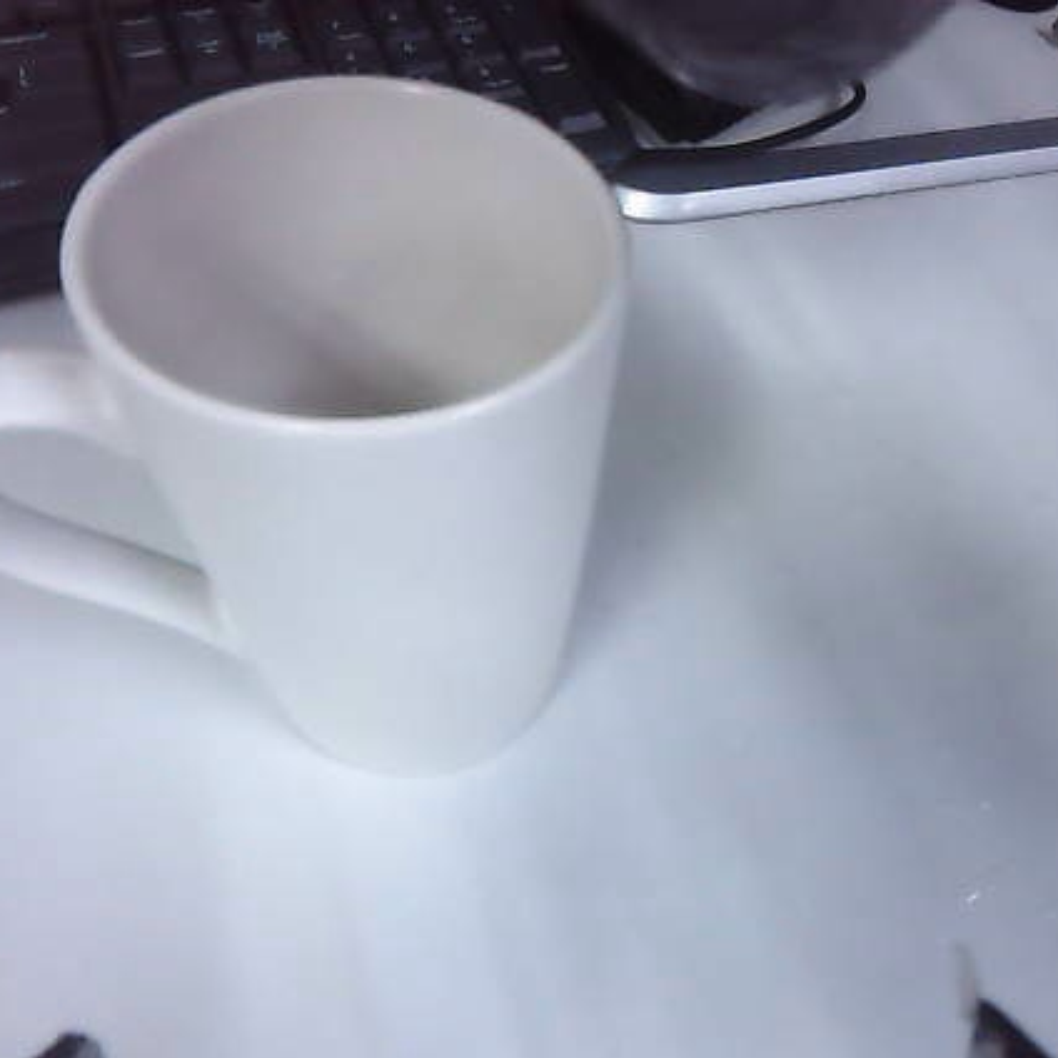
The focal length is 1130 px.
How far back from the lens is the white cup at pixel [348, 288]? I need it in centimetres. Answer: Approximately 22.3 centimetres
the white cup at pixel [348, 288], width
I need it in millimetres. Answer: Approximately 93 millimetres
